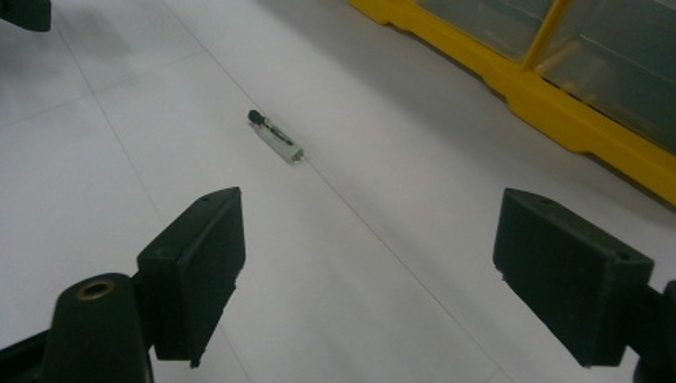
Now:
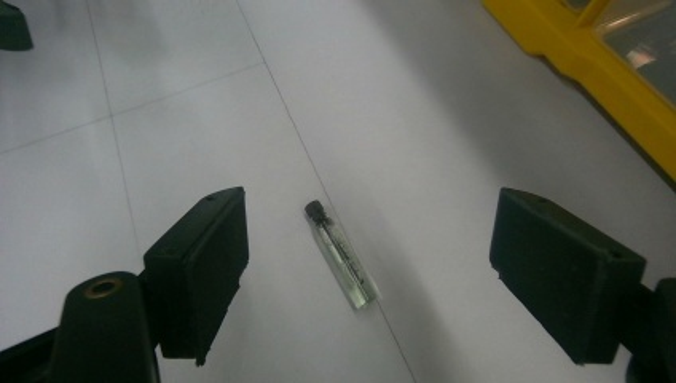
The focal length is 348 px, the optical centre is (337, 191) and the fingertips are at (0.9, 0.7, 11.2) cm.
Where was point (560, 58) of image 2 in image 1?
[397, 19]
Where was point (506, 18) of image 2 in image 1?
[362, 6]
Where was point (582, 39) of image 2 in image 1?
[404, 3]
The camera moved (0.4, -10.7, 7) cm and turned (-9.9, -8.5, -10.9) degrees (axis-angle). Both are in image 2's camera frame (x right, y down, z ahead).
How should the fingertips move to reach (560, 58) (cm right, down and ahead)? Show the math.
In image 1: (397, 19)
Lens distortion: small
With the camera's turn undone = (397, 19) rotated by (9.9, 8.5, 10.9) degrees = (505, -51)
Disparity in y = -51 − 58 = -109 px
Pixels from centre = -51 − 191 = -242 px
Depth = (focal length × move down − pixels from centre × move ahead) ÷ disparity = (348 × (-10.7) − (-242) × 7) ÷ (-109) = (-3723.6 − (-1694)) ÷ (-109) = -2029.6 ÷ (-109) = 18.6 cm
Right of the camera ≈ 12.1 cm
Down from the camera ≈ -7.2 cm
From the fingertips = (right, down, depth) − fingertips = (12.1, -7.2, 18.6) − (0.9, 0.7, 11.2) = (11.2, -7.9, 7.4) cm
Between the fingers? no
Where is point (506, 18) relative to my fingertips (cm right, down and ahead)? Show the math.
In image 1: (362, 6)
Lens distortion: small
With the camera's turn undone = (362, 6) rotated by (9.9, 8.5, 10.9) degrees = (468, -72)
Disparity in y = -72 − 18 = -90 px
Pixels from centre = -72 − 191 = -263 px
Depth = (focal length × move down − pixels from centre × move ahead) ÷ disparity = (348 × (-10.7) − (-263) × 7) ÷ (-90) = (-3723.6 − (-1841)) ÷ (-90) = -1882.6 ÷ (-90) = 20.9 cm
Right of the camera ≈ 10.3 cm
Down from the camera ≈ -10.5 cm
From the fingertips = (right, down, depth) − fingertips = (10.3, -10.5, 20.9) − (0.9, 0.7, 11.2) = (9.4, -11.2, 9.7) cm
Between the fingers? no
